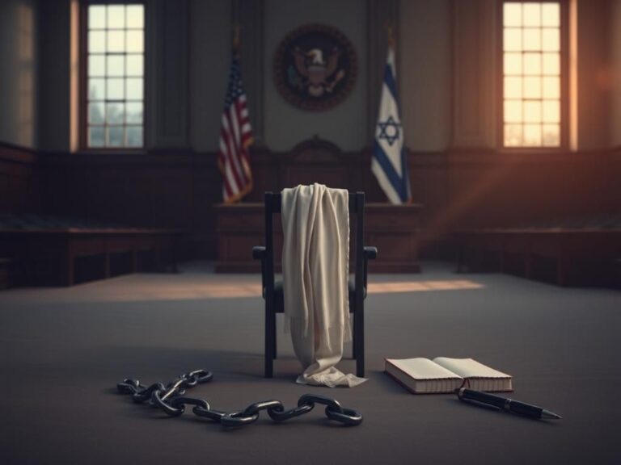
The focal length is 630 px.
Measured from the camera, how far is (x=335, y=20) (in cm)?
1010

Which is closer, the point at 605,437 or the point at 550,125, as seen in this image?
the point at 605,437

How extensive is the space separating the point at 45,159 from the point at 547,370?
922 cm

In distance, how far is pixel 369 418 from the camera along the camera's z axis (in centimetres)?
187

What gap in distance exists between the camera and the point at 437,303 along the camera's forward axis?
4.92 meters

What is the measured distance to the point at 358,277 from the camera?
2.55 meters

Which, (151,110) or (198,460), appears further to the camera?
(151,110)

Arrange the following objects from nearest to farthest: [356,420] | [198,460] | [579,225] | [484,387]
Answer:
[198,460], [356,420], [484,387], [579,225]

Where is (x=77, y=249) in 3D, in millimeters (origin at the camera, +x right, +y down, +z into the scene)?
(-2325, 173, 6281)

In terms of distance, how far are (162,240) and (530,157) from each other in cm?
584

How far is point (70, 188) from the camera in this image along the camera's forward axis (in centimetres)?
1007

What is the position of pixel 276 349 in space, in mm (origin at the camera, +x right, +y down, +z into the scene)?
(-154, 528, 2830)

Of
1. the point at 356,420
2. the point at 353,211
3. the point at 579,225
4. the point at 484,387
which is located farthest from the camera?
the point at 579,225

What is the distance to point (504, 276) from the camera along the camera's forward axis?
753 cm

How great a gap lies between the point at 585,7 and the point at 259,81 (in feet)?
17.4

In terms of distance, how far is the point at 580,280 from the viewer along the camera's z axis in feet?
20.8

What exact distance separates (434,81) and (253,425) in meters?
9.12

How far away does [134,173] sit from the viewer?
10.1 m

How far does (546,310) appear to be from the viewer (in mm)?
4449

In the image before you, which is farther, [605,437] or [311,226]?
[311,226]

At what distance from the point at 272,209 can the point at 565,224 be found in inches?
261

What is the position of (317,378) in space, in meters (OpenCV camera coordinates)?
(0.03, 0.54, 2.33)

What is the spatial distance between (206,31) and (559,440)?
9.58 metres
